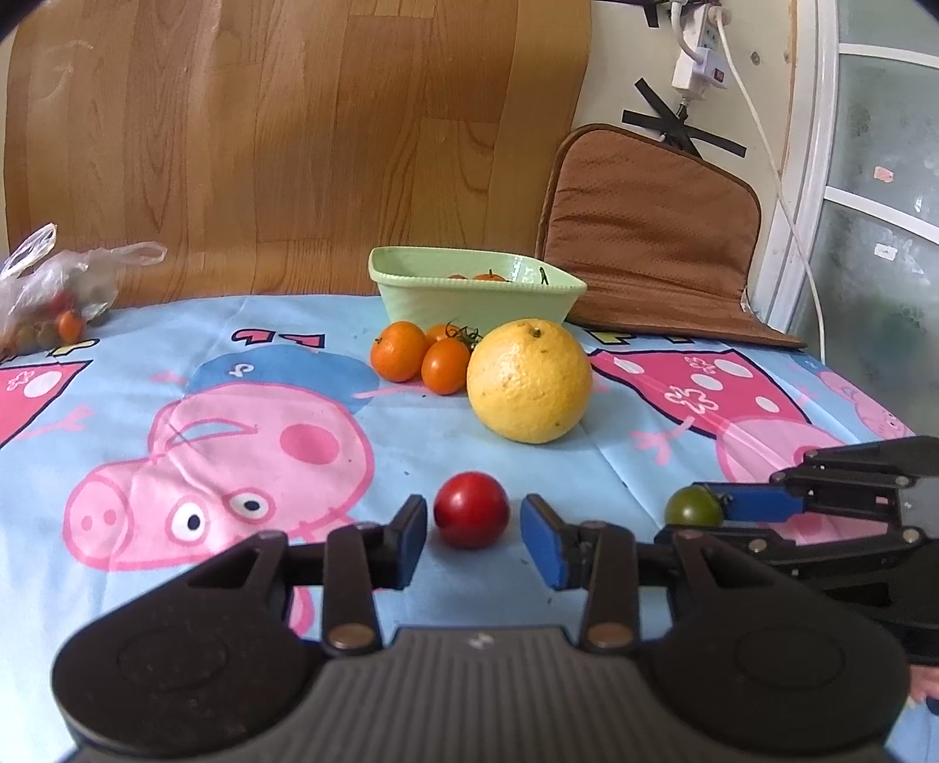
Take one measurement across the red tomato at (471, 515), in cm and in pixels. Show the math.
Actual size ≈ 2.9 cm
Edge pixels: (465, 472), (477, 549)
Apparent size = √((477 − 465)² + (549 − 472)²) = 78 px
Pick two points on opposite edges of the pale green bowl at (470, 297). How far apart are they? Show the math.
Actual size ≈ 15.2 cm
Edge pixels: (373, 283), (576, 301)
Apparent size = √((576 − 373)² + (301 − 283)²) = 204 px
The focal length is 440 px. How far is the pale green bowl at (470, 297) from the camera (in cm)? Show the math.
Depth = focal length × actual size ÷ apparent size = 440 × 15.2 ÷ 204 = 32.8 cm
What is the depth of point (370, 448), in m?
0.207
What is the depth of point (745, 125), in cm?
46.4
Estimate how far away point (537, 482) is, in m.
0.200
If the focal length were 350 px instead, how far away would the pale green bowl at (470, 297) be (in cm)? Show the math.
Depth = focal length × actual size ÷ apparent size = 350 × 15.2 ÷ 204 = 26.1 cm
